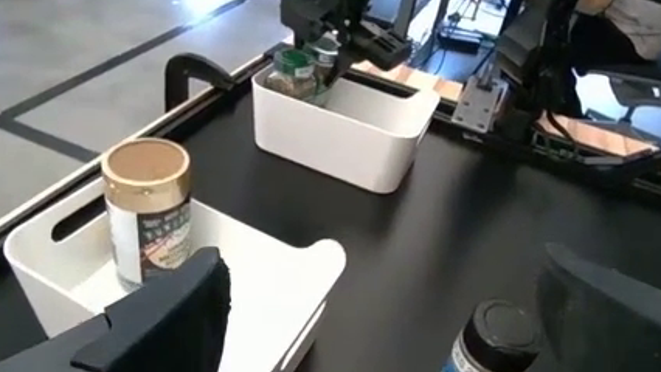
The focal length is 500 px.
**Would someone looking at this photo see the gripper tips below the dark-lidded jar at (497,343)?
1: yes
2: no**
2

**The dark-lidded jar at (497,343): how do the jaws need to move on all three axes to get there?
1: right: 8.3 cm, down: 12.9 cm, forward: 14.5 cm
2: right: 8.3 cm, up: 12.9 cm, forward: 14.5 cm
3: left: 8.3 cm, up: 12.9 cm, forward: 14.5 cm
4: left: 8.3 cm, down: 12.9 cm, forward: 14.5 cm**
1

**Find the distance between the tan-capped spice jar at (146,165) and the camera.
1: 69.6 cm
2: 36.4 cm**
2

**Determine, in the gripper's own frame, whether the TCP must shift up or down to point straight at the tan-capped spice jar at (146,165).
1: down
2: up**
1

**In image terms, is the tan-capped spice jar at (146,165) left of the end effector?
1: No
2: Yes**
2

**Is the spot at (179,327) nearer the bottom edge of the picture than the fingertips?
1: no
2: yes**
2

